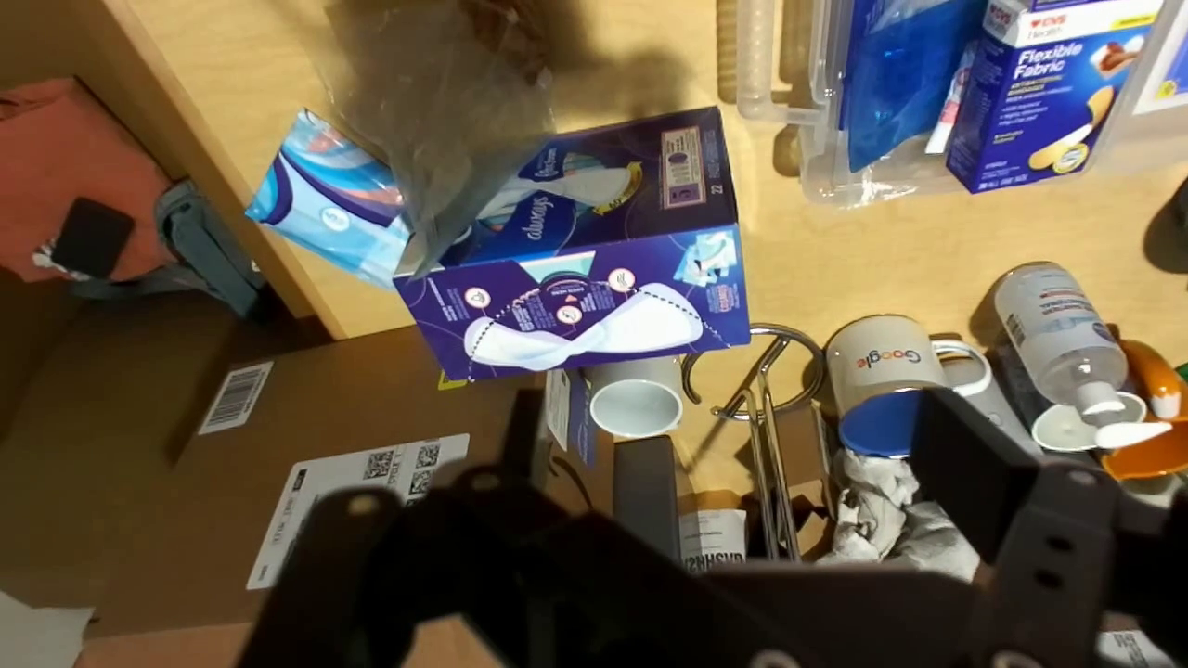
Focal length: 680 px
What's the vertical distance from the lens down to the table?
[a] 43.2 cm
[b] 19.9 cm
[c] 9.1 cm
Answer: [a] 43.2 cm
